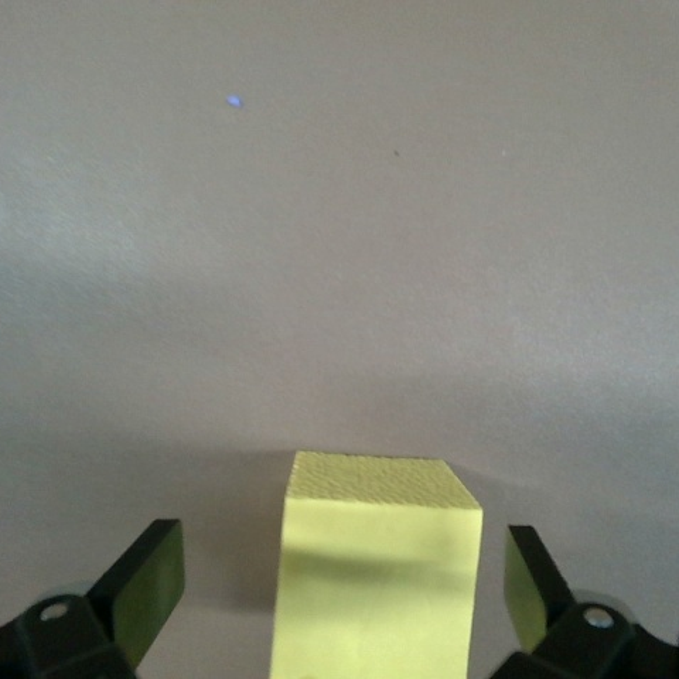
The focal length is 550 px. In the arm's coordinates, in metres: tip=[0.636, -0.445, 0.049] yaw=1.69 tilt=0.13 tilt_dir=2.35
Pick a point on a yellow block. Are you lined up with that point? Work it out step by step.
Yellow block: at (382, 531)
Where the gripper would land: (344, 552)
Error right in the picture ≈ 0.011 m
Error up in the picture ≈ 0.007 m
Picture right, in the arm's axes = (cos(yaw), sin(yaw)) = (cos(1.69), sin(1.69)) = (-0.119, 0.993)
Picture up, in the arm's axes = (-sin(yaw), cos(yaw)) = (-0.993, -0.119)
Move = error right · picture right + error up · picture up = 0.011 · (-0.119, 0.993) + 0.007 · (-0.993, -0.119) = (-0.008, 0.010) m
New position = tip + move = (0.636, -0.445) + (-0.008, 0.010) = (0.628, -0.435) m
Length of the move = √((-0.008)² + 0.010²) = 0.013 m
Lined up (within 0.02 m)? 0.013 < 0.02, so yes
